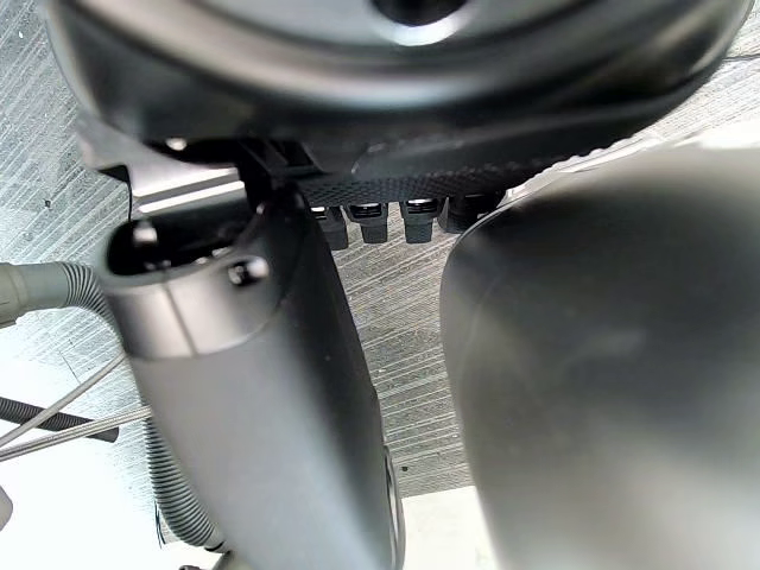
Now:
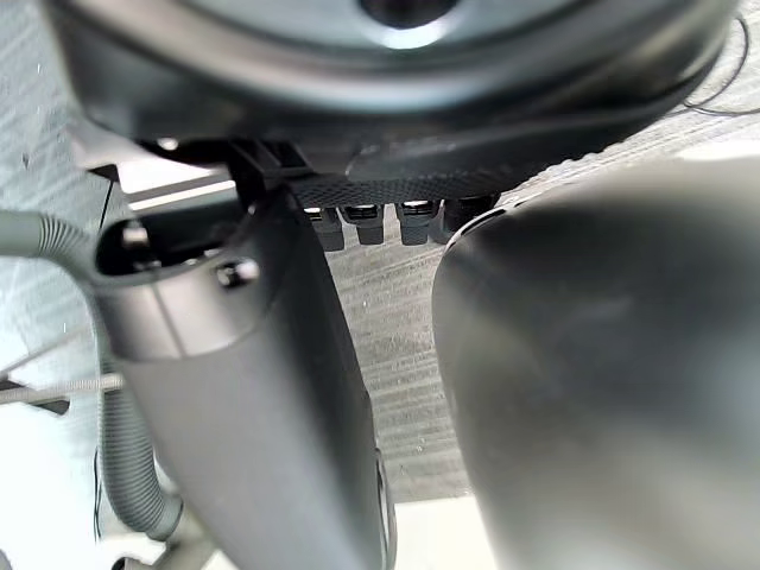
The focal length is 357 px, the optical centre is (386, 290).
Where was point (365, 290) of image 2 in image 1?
[382, 290]
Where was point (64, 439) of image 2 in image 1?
[119, 460]
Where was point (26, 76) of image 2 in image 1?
[36, 122]
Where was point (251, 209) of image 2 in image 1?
on the gripper
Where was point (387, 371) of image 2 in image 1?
[413, 366]
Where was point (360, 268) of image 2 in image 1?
[375, 269]
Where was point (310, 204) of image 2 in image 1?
on the gripper
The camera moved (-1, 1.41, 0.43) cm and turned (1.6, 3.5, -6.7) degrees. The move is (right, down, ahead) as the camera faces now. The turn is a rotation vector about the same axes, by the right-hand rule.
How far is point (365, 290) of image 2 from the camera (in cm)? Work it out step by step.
In image 1: (382, 290)
Lens distortion: small
Without the rotation = (382, 290) rotated by (-1.6, -3.5, 6.7) degrees = (360, 298)
Disparity in y = 298 − 290 = 8 px, too small to triangulate
Estimated depth ≈ 65.3 cm
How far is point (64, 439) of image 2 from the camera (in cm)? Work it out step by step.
In image 1: (119, 460)
Lens distortion: small
Without the rotation = (119, 460) rotated by (-1.6, -3.5, 6.7) degrees = (59, 446)
Disparity in y = 446 − 439 = 7 px, too small to triangulate
Estimated depth ≈ 84.9 cm
